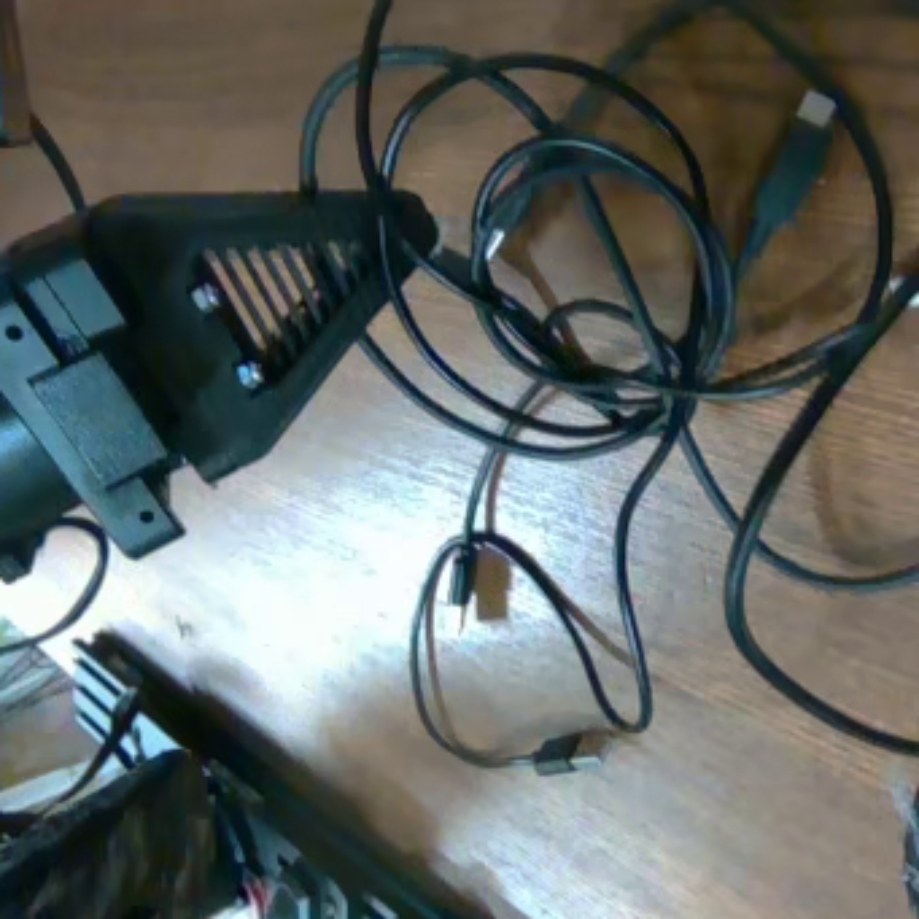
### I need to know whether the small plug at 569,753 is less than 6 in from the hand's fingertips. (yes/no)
No.

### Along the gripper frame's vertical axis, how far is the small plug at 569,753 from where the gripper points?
Down 5.9 in.

